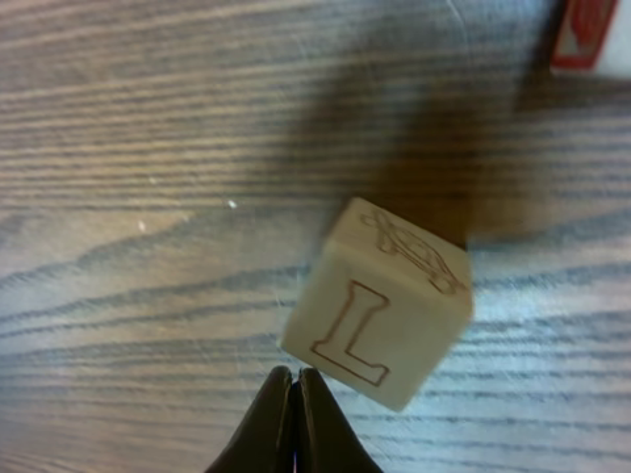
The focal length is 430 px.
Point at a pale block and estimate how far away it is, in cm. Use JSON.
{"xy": [383, 310], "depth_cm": 8.3}
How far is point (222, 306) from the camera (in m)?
0.133
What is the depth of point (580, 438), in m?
0.111
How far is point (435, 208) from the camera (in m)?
0.101
